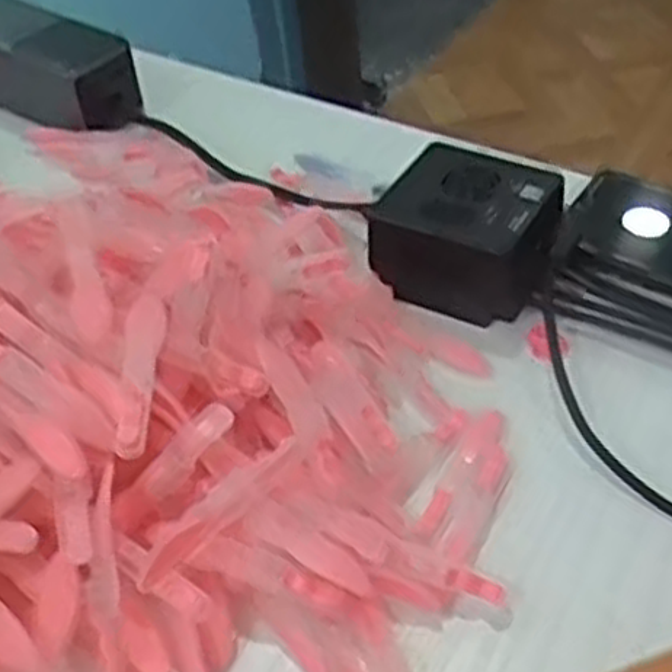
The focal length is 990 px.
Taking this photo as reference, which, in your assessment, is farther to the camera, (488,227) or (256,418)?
(488,227)

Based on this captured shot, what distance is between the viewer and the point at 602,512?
39.9 centimetres

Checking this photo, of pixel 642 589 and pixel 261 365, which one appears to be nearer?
pixel 642 589

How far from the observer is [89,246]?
429 millimetres

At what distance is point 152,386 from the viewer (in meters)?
0.39

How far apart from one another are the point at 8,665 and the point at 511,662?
17.6cm

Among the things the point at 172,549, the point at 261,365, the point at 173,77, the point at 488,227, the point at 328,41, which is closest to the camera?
the point at 172,549

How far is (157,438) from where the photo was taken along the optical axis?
1.284ft

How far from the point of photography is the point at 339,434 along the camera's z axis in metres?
0.40

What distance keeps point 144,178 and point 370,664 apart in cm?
32.9

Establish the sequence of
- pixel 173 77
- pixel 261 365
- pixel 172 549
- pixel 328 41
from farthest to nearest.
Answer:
pixel 328 41, pixel 173 77, pixel 261 365, pixel 172 549

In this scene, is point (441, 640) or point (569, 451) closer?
point (441, 640)

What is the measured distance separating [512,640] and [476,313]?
0.576 feet

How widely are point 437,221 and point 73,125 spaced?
267mm

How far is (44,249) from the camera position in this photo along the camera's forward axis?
44.1cm

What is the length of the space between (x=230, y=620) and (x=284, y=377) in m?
0.10

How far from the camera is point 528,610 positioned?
368 millimetres

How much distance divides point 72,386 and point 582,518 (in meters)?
0.21

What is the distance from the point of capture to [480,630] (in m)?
0.36

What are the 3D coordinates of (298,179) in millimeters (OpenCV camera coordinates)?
(-21, -89, 574)

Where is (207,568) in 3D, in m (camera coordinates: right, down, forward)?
(-0.048, 0.086, 0.367)

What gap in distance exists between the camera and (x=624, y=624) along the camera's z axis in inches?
14.27

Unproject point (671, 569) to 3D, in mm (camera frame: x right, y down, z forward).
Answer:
(132, 92, 377)
